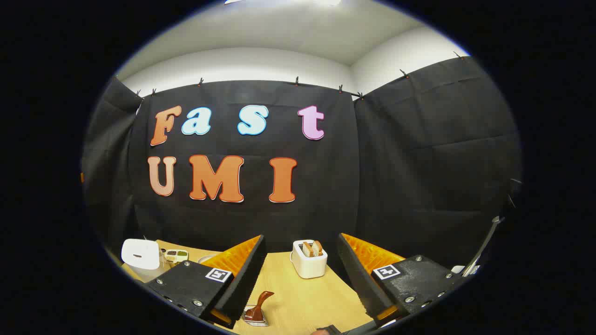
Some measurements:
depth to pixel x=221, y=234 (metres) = 0.764
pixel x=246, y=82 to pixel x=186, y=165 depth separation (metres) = 0.117
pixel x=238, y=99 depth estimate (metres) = 0.835
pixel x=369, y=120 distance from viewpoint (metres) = 1.003
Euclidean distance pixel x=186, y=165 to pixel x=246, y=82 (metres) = 0.783
